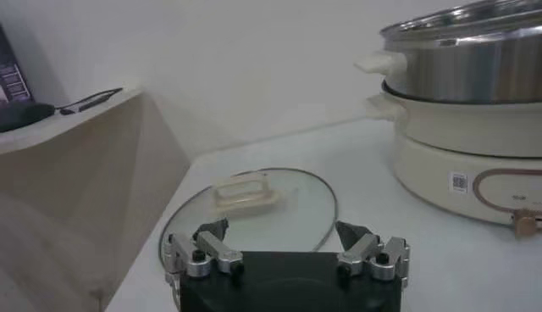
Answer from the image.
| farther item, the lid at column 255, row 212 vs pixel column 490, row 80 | lid at column 255, row 212 |
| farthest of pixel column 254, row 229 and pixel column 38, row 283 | pixel column 38, row 283 |
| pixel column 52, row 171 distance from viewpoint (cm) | 79.9 |
